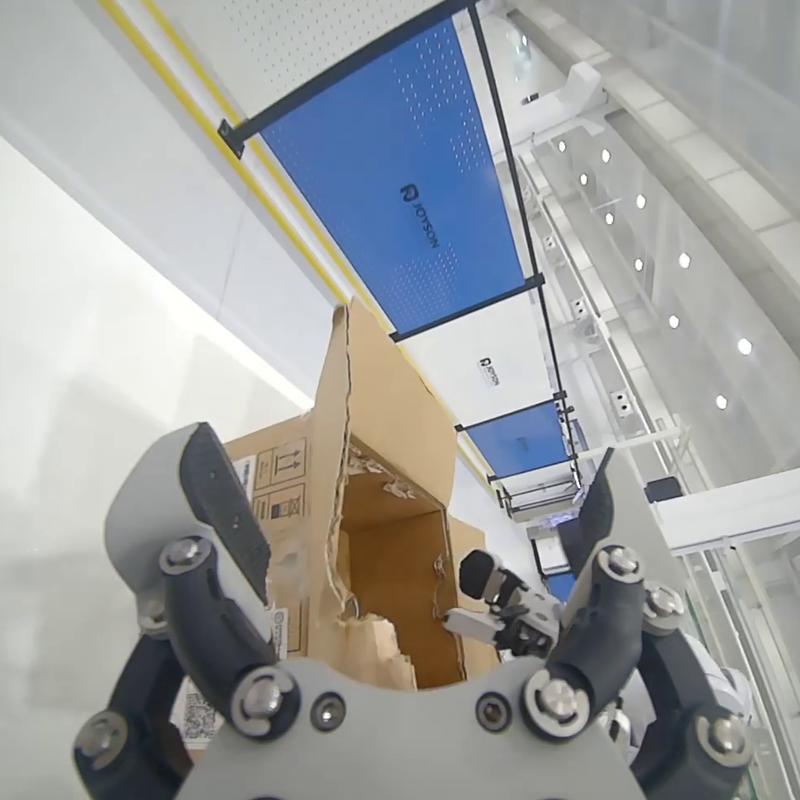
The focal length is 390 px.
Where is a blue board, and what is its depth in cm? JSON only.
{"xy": [387, 155], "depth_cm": 183.4}
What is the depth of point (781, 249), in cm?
511.9
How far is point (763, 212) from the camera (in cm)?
537.4
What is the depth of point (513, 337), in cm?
283.8
